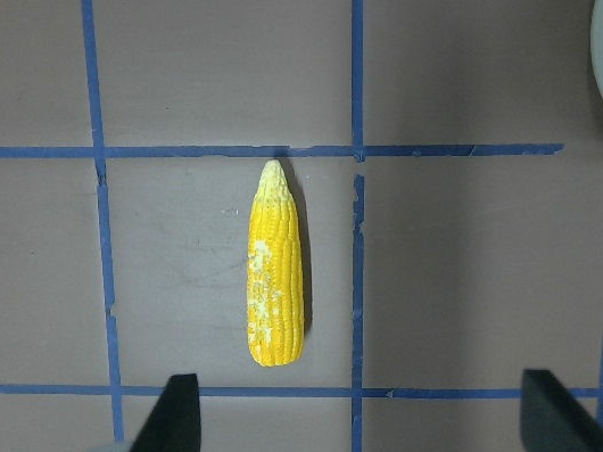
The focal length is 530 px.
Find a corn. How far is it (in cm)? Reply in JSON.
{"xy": [274, 301], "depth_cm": 45.5}
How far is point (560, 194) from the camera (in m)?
0.480
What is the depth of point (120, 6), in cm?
46.2
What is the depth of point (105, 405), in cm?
52.9
